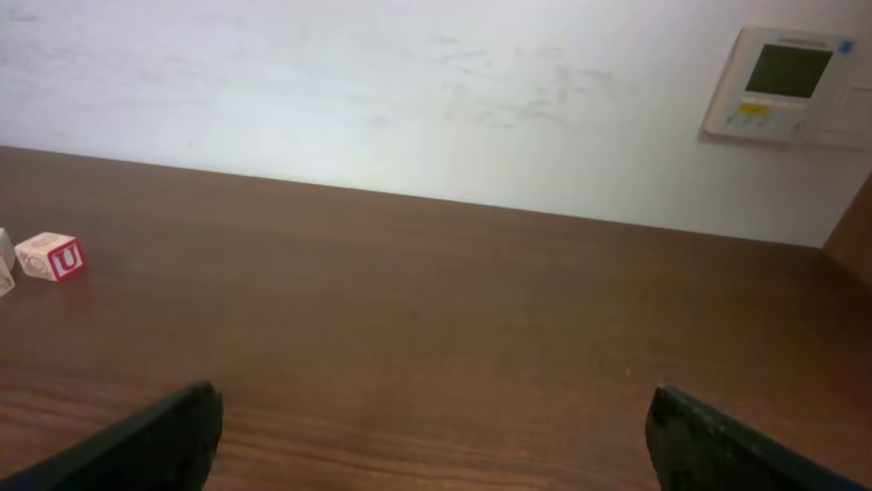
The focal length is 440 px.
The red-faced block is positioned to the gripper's left.
